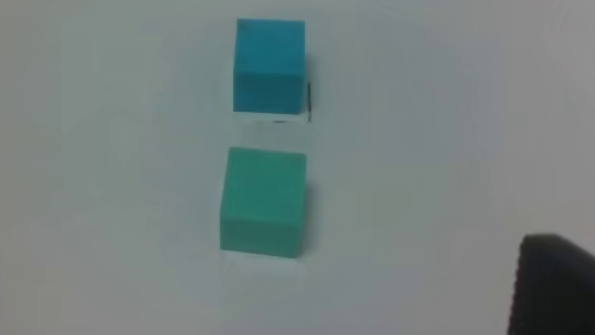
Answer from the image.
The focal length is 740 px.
Toward the teal-green cube at (264, 189), does the sky-blue cube at (270, 61) need to move up or down in the image?
down
Name the horizontal side of the sky-blue cube at (270, 61), as seen in the picture, where the gripper is.
left
In the photo, does the teal-green cube at (264, 189) need to be moved right or left to come in line with the stationary gripper?
left
If the gripper moves 12cm straight forward, do its fingertips overshoot the position level with the teal-green cube at (264, 189)?
Nope
